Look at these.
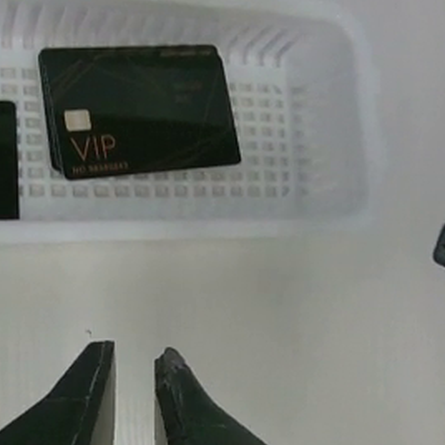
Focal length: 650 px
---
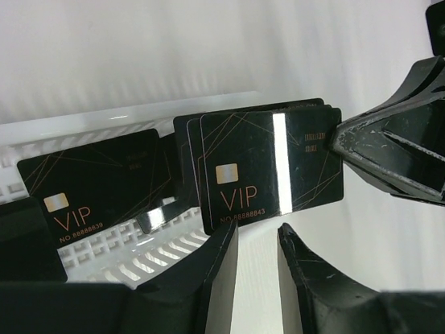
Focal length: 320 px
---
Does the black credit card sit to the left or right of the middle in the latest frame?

Left.

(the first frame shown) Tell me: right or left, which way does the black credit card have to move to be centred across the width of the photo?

Right.

